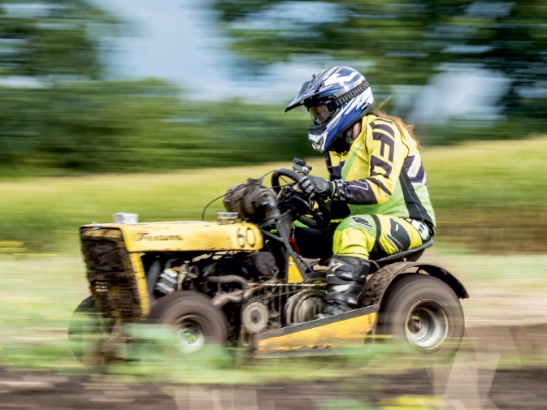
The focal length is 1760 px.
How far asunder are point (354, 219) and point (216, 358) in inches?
82.9

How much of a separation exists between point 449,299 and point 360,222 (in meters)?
0.78

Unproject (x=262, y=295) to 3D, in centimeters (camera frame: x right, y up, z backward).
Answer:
(-7, -59, -1154)

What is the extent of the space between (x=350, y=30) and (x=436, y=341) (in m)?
20.3

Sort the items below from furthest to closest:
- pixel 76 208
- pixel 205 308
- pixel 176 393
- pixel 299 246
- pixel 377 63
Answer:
1. pixel 377 63
2. pixel 76 208
3. pixel 299 246
4. pixel 205 308
5. pixel 176 393

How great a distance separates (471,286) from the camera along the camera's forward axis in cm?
1862

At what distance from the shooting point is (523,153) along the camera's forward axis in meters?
28.5

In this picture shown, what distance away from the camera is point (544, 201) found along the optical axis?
26.1 metres

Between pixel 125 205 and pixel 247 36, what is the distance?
6.37 metres

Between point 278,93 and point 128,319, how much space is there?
21995mm

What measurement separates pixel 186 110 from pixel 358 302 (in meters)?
21.8

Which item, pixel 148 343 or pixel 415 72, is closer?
pixel 148 343

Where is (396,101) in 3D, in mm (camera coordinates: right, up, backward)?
(2229, 1875, -31954)

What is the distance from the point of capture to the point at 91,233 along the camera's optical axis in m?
11.2

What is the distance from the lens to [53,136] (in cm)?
3296

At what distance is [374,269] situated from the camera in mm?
12056

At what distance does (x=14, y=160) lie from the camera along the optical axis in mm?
33265

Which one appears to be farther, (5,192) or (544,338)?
(5,192)

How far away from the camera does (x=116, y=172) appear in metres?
32.8

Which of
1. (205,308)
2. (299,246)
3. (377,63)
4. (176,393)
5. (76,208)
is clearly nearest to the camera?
(176,393)

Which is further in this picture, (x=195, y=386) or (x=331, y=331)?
(x=331, y=331)

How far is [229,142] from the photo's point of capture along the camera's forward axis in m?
32.9

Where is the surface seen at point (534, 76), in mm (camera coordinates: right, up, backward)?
(5068, 2495, -34197)
